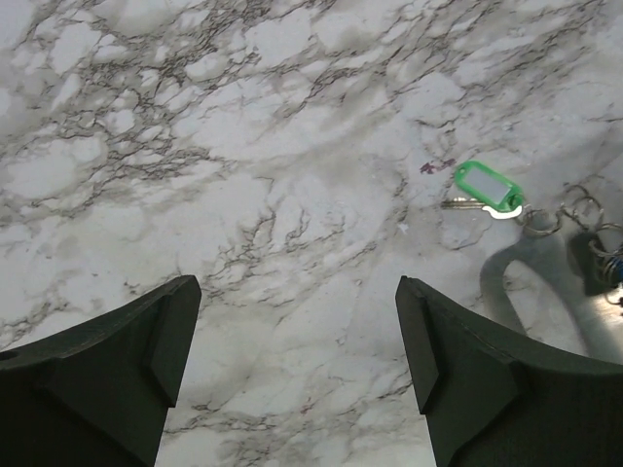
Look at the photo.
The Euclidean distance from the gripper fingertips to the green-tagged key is 182 mm.
